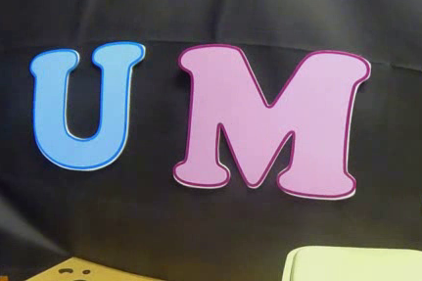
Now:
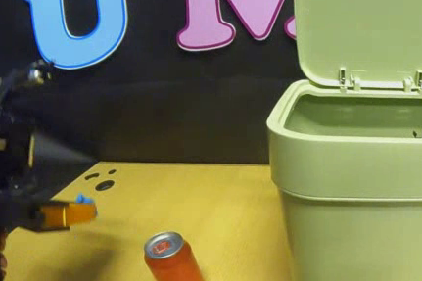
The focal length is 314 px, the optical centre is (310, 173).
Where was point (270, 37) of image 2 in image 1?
[262, 187]
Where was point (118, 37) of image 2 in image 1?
[116, 152]
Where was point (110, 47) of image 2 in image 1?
[106, 159]
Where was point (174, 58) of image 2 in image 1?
[168, 185]
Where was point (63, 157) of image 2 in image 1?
[37, 242]
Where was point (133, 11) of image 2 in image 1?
[133, 129]
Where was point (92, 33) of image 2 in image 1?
[91, 138]
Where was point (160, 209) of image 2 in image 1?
out of view
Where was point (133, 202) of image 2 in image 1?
out of view
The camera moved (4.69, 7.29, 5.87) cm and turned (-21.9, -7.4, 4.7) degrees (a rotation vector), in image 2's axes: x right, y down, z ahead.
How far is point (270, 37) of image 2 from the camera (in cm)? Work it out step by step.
Match in image 1: (262, 187)
Lens distortion: too large to triangulate
Depth by eye ≈ 50.2 cm
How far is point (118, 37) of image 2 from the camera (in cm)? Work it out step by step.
Match in image 1: (116, 152)
Lens distortion: too large to triangulate
Depth by eye ≈ 49.1 cm
